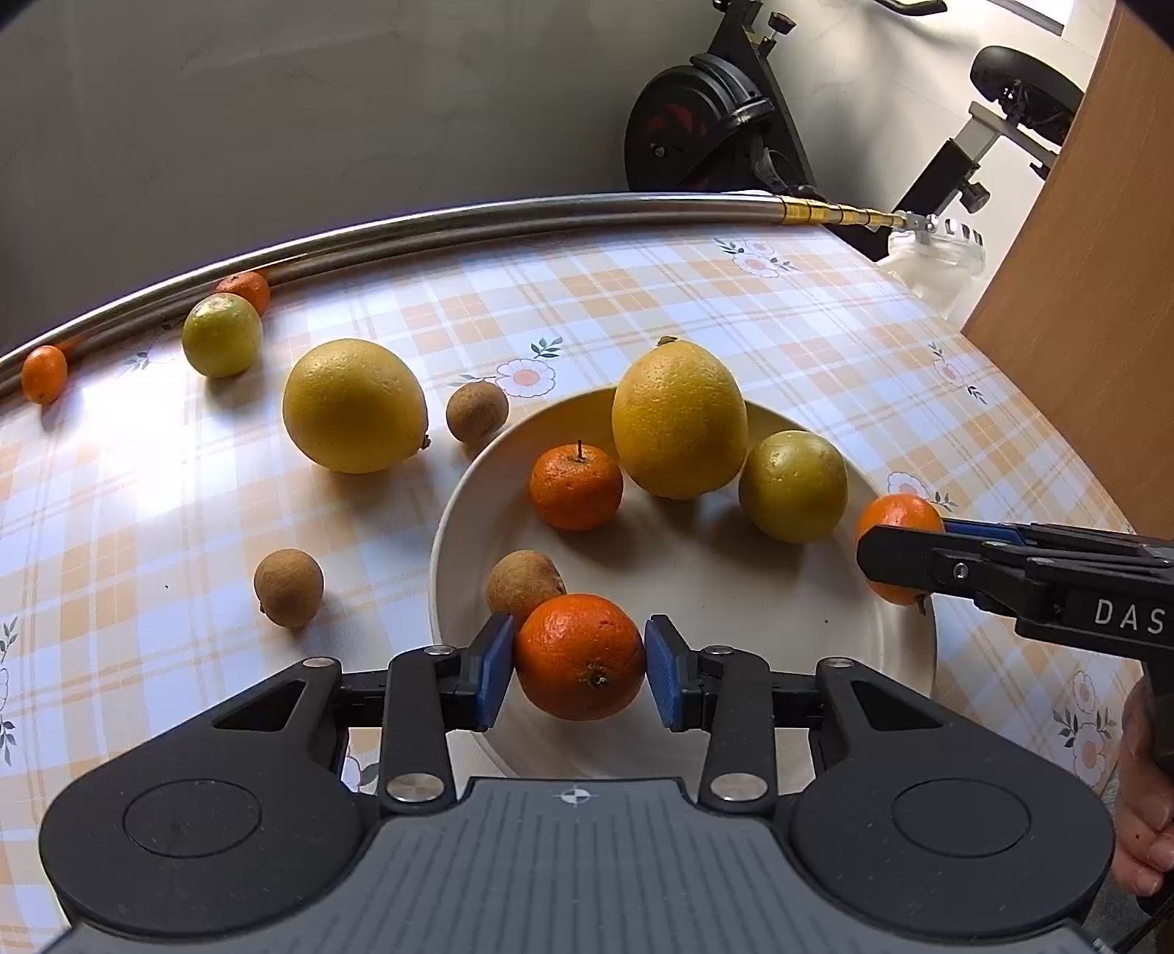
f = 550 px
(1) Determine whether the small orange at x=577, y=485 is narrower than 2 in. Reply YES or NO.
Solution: YES
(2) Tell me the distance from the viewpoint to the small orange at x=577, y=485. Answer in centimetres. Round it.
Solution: approximately 20 cm
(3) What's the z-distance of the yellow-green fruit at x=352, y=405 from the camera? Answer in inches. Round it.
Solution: approximately 8 in
